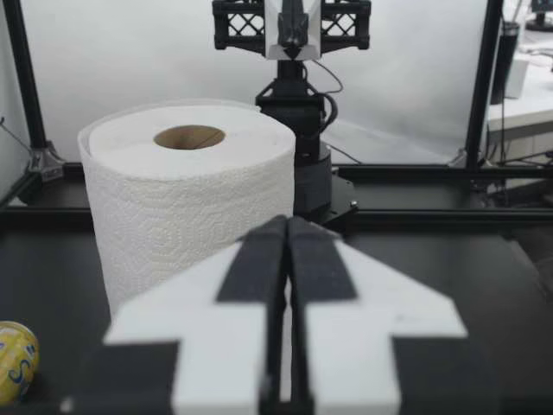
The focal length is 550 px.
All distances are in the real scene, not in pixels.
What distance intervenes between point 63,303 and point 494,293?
17.66 inches

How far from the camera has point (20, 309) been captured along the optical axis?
547 millimetres

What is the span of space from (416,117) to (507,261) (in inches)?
13.17

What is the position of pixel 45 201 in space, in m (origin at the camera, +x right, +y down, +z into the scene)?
(-0.348, -0.004, 0.774)

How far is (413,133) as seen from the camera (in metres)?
0.918

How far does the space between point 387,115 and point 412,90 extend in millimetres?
56

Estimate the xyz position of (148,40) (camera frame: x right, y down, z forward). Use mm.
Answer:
(-214, -243, 815)

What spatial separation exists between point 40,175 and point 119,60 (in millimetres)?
208

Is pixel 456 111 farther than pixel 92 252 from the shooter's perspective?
Yes

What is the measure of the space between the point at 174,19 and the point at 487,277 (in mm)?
558

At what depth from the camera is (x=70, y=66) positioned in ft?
2.697

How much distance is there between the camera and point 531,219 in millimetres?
730

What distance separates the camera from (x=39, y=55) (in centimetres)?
81.1

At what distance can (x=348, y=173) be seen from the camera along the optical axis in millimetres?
867

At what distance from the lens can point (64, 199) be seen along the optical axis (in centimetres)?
78.1

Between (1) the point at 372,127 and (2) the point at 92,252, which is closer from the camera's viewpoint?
(2) the point at 92,252

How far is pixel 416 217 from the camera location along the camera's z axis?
731 mm

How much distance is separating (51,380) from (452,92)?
70.5cm

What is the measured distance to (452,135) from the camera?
3.008 ft

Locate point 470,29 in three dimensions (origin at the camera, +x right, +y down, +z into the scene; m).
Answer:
(0.269, -0.266, 0.838)
